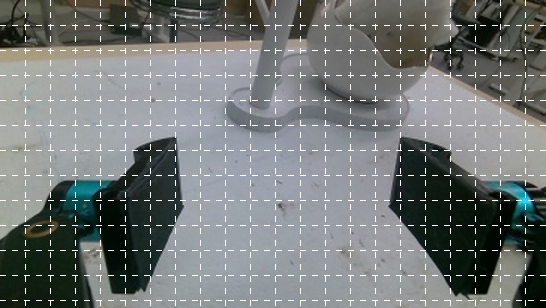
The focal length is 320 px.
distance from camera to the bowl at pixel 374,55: 30.1cm
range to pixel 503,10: 352.9cm
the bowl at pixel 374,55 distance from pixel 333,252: 19.3cm
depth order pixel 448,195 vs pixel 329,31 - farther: pixel 329,31
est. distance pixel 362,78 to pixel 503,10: 428.8cm
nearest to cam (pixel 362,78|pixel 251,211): pixel 251,211
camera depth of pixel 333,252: 20.3cm
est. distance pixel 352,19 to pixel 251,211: 21.1cm
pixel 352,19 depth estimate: 30.2cm
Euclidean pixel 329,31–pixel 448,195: 26.9cm
